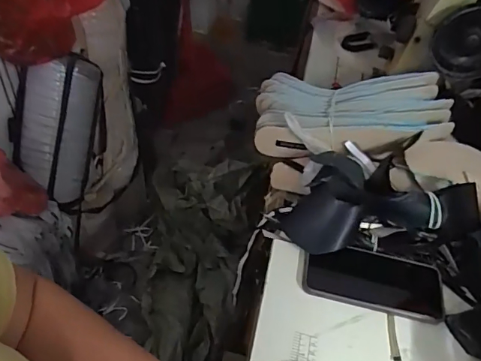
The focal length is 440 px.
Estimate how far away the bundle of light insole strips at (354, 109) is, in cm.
64.5
